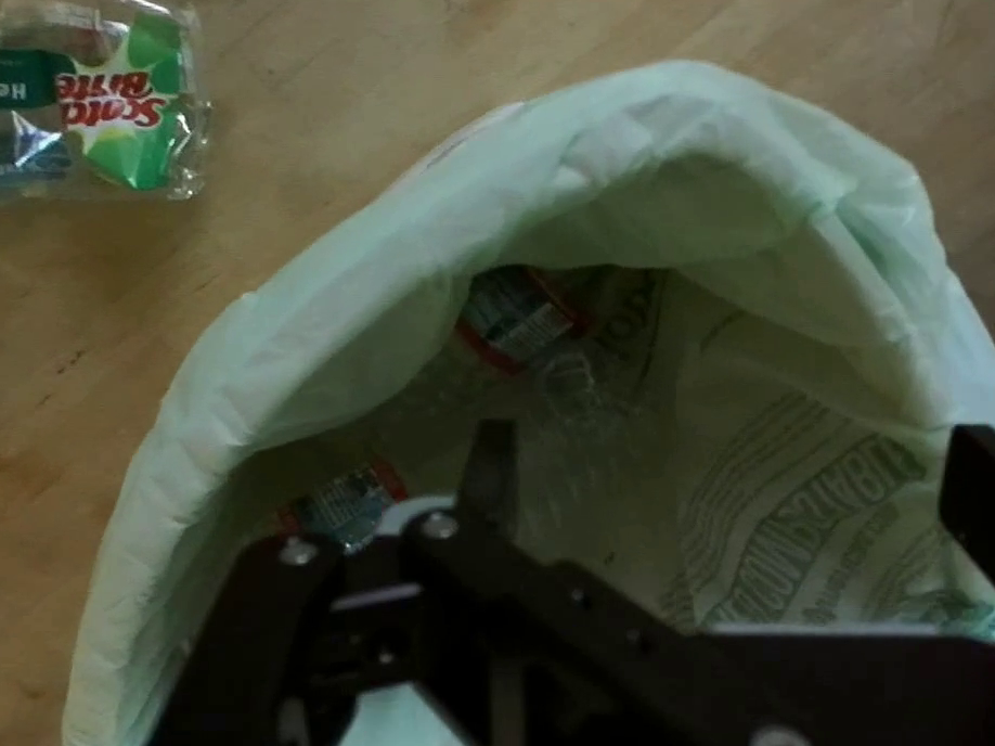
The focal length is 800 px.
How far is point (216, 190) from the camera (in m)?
0.360
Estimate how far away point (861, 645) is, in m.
0.093
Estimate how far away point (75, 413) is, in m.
0.400
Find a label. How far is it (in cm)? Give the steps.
Position in the image: (516, 318)
Endpoints: (478, 352), (546, 286)
Span in pixels = √((546 − 478)² + (352 − 286)²) = 95 px
Real span ≈ 3.9 cm
Depth = focal length × real span ÷ span in pixels = 800 × 3.9 ÷ 95 = 32.8 cm
